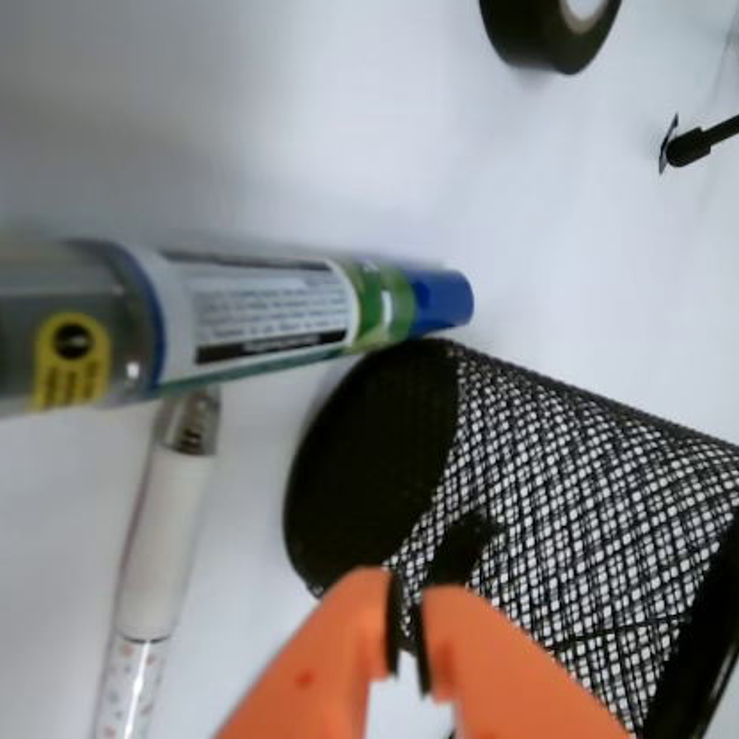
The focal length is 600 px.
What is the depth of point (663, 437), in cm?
13.5
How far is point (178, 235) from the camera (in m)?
0.099
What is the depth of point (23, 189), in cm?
7.8
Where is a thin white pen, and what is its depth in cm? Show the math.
Position in the image: (155, 588)
Opposite edges: (112, 613), (174, 626)
Size in the image = √((174 − 112)² + (626 − 613)²) = 63 px
Actual size ≈ 1.2 cm
Depth = focal length × actual size ÷ size in the image = 600 × 1.2 ÷ 63 = 11.4 cm
